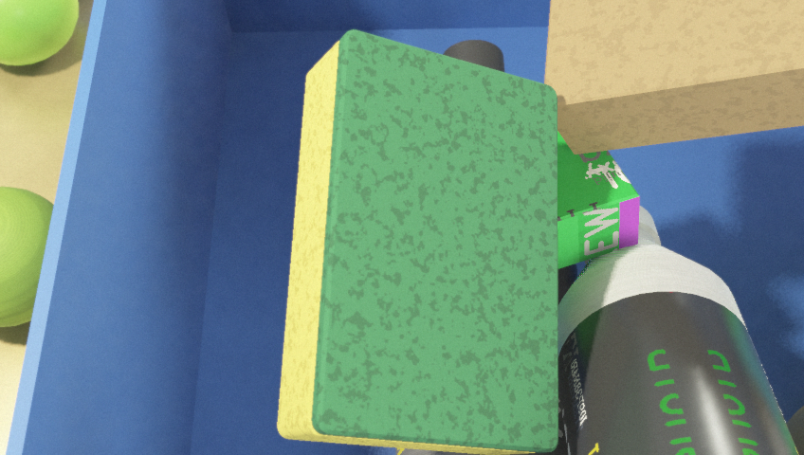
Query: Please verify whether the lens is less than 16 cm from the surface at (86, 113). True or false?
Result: false
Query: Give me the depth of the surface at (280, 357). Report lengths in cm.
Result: roughly 41.1 cm
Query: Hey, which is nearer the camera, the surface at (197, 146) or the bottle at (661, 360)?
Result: the bottle at (661, 360)
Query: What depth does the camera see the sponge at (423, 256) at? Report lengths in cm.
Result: roughly 25.6 cm
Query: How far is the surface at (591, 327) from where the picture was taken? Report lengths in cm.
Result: roughly 29.2 cm
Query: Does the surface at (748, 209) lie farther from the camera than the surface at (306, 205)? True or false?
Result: true
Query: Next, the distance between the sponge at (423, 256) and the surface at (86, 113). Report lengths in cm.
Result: roughly 10.9 cm
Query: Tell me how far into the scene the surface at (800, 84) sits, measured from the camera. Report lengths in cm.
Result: roughly 27.1 cm
